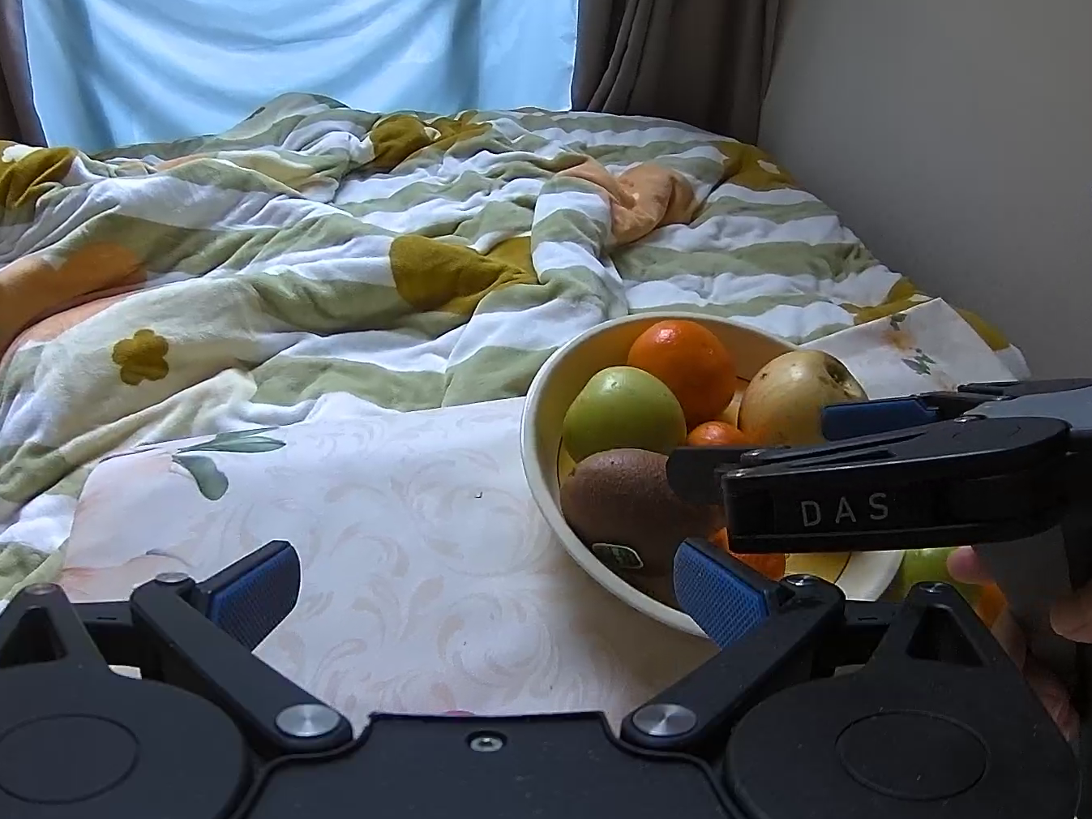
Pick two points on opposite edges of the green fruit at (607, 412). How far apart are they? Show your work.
True size ≈ 5.2 cm
Edge pixels: (565, 417), (680, 406)
Apparent size = √((680 − 565)² + (417 − 406)²) = 116 px
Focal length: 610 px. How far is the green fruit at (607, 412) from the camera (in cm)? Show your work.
Distance from the camera = focal length × true size / apparent size = 610 × 5.2 / 116 = 27.3 cm
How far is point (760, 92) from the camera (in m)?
1.173
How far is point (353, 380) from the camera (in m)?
0.590
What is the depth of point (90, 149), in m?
1.134
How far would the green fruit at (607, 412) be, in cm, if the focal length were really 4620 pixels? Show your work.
Distance from the camera = focal length × true size / apparent size = 4620 × 5.2 / 116 = 207.1 cm
